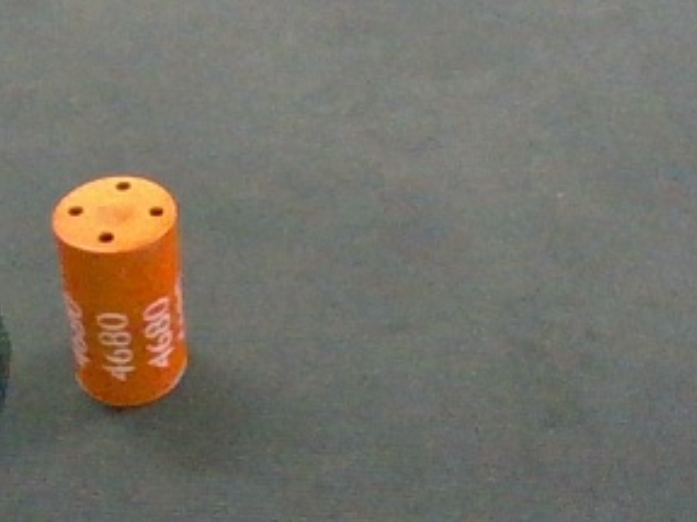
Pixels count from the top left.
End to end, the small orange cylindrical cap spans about 3.6 inches.
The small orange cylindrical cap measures 1.7 inches across.
